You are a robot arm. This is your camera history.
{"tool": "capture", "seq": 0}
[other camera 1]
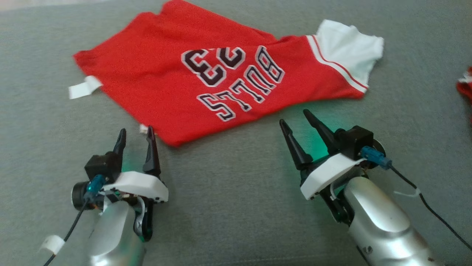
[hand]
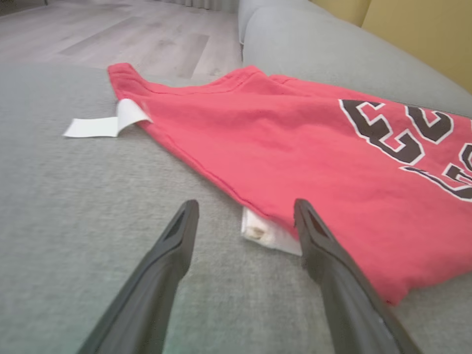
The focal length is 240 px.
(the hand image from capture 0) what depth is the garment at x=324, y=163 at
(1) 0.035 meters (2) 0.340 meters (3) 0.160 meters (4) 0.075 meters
(3)
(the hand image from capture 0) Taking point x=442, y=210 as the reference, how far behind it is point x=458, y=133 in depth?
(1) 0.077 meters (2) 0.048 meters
(1)
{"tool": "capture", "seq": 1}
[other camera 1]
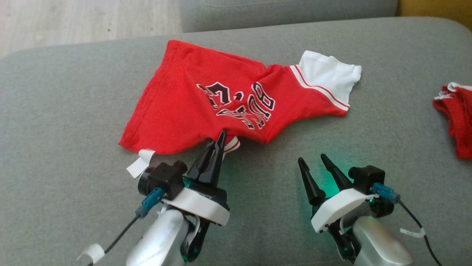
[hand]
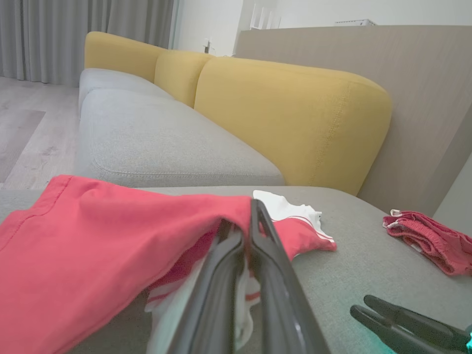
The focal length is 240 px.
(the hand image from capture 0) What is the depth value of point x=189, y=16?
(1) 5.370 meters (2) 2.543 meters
(2)
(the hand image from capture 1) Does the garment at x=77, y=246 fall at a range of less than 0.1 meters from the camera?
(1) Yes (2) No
(2)
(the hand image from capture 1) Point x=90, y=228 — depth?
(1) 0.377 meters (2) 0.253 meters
(2)
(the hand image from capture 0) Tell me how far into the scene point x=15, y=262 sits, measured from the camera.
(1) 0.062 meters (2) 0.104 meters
(2)
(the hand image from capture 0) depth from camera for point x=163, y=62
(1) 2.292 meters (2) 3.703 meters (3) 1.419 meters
(3)
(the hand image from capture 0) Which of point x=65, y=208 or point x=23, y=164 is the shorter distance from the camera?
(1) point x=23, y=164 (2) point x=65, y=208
(2)
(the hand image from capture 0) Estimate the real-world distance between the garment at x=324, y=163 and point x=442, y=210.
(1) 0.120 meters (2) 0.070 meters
(2)
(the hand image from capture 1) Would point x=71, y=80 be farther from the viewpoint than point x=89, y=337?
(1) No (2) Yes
(2)
